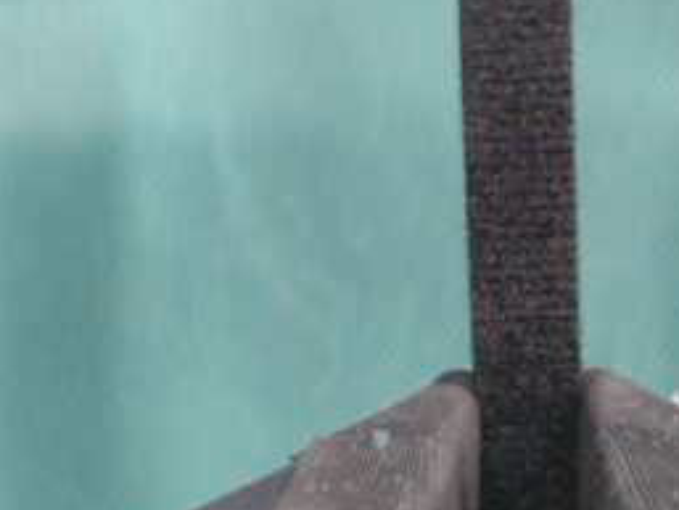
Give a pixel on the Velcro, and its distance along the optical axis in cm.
(513, 48), 14.2 cm
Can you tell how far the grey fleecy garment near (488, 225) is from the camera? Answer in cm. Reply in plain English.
I can't see the grey fleecy garment here.
